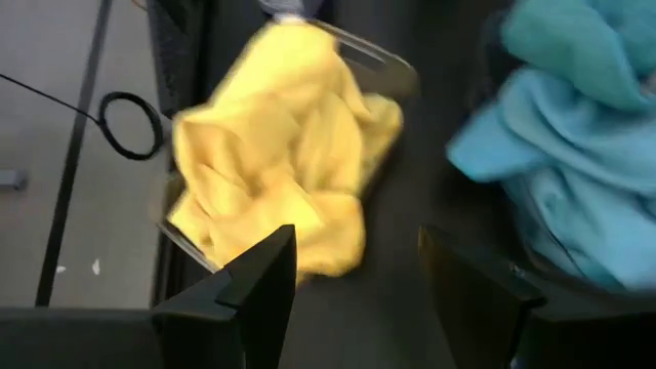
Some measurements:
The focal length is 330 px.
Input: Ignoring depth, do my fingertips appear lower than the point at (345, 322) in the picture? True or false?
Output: false
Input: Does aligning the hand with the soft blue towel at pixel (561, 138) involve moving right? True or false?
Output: true
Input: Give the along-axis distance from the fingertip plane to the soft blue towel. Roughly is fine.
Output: ~155 mm
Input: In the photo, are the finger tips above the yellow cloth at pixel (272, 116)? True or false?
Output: false
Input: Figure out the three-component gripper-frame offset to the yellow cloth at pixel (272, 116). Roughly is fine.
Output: 55 mm left / 21 mm up / 157 mm forward
